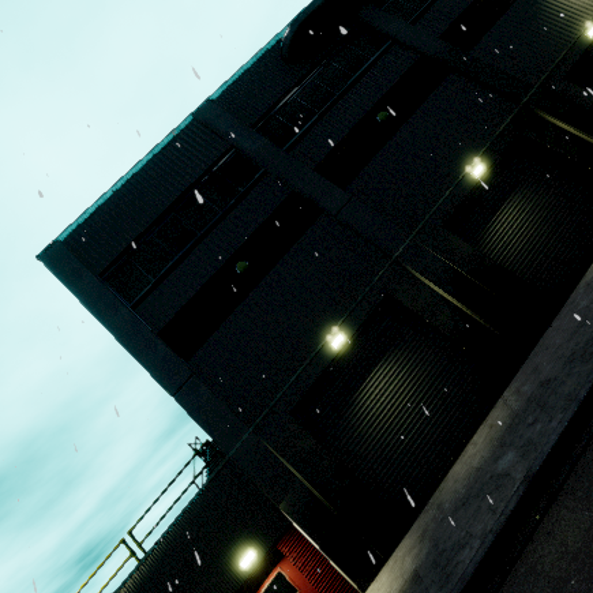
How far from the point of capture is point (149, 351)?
1441cm

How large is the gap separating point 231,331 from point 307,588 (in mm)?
7319

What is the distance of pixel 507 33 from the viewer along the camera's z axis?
16.9 m

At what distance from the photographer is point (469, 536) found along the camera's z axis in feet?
27.6

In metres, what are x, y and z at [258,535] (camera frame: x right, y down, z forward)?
(-1.08, 6.53, 12.83)

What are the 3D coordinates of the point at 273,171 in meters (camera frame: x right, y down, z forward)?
(-0.89, -4.74, 15.91)

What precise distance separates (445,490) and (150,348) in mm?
9545

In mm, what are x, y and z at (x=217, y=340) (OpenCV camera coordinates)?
(-2619, 1362, 14512)

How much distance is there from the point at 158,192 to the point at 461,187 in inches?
441

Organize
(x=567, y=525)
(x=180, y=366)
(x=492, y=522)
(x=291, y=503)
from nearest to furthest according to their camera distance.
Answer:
(x=567, y=525), (x=492, y=522), (x=291, y=503), (x=180, y=366)

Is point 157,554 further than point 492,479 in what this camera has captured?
Yes

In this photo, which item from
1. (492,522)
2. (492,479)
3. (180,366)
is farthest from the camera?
(180,366)

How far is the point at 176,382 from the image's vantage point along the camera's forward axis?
14.0 metres

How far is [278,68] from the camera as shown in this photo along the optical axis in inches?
692

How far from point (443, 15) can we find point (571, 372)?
15.9 metres

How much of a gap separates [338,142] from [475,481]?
39.2 ft

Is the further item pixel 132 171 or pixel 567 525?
pixel 132 171

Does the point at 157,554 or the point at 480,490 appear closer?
the point at 480,490

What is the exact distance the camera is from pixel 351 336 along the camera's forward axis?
46.3ft

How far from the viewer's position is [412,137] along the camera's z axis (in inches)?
630

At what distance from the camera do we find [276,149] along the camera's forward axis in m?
16.2

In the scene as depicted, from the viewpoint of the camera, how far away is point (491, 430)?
11.6 m

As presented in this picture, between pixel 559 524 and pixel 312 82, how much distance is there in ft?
54.1
